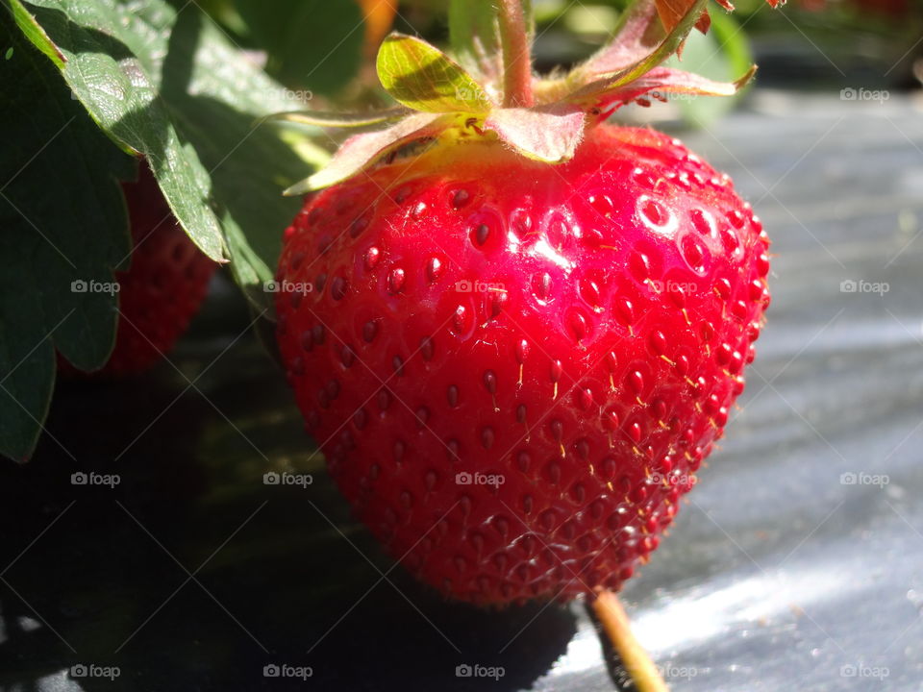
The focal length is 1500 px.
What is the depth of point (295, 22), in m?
0.182
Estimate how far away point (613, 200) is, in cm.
11.1
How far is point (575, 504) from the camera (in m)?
0.113
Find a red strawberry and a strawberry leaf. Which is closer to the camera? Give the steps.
Red strawberry: pixel (154, 283), depth ≈ 14.9 cm
Strawberry leaf: pixel (371, 149), depth ≈ 11.1 cm
Comparison: 11.1 < 14.9
Closer to the camera: strawberry leaf
